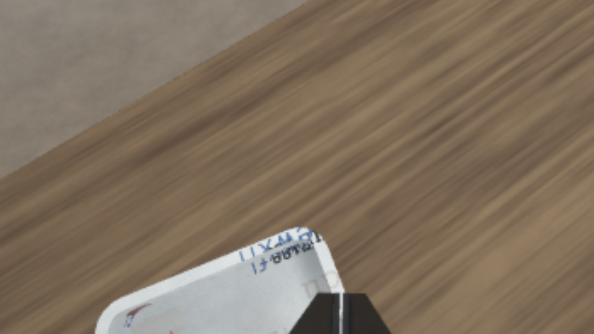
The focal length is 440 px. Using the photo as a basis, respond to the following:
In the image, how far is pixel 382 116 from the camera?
25.0 cm

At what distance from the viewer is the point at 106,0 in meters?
0.661

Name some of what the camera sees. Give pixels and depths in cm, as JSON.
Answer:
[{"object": "tray", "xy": [211, 329], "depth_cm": 23.1}]

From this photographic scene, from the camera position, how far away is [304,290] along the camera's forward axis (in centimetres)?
23.0

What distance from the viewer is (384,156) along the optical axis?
0.244 metres

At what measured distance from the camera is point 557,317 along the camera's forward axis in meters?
0.215

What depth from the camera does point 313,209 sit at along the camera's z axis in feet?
0.794

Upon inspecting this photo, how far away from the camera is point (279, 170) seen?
24.9 centimetres
